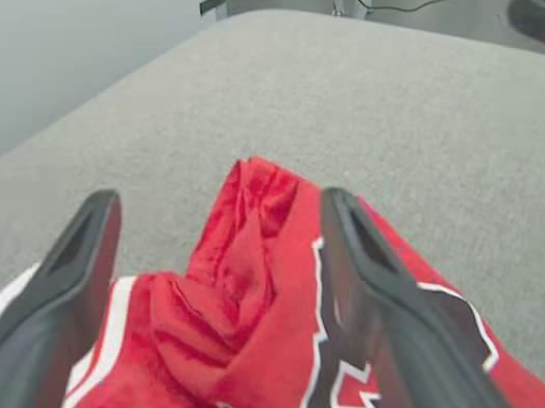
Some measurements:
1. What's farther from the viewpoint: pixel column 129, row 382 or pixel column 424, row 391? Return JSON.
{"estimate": "pixel column 129, row 382"}
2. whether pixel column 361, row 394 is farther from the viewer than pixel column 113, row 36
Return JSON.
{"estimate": false}
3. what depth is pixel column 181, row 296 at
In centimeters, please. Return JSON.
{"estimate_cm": 24.1}
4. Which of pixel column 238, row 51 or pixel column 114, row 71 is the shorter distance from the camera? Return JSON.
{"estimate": "pixel column 238, row 51"}
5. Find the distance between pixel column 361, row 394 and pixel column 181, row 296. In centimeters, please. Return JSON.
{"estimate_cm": 8.9}
